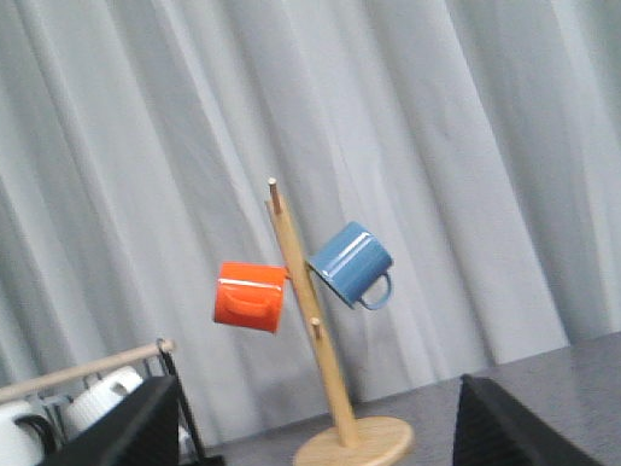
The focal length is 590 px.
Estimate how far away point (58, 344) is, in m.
0.845
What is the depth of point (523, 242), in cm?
78.3
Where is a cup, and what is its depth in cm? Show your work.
Position in the image: (352, 260)
Opposite edges: (335, 293), (383, 247)
Span in the image = sqrt((383 - 335)^2 + (293 - 247)^2) = 66 px
Real span: about 7.4 cm
Distance = focal length * real span / span in the image = 590 * 7.4 / 66 = 66.2 cm
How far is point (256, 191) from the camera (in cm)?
81.1
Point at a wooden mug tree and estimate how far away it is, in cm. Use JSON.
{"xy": [358, 447], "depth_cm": 65.8}
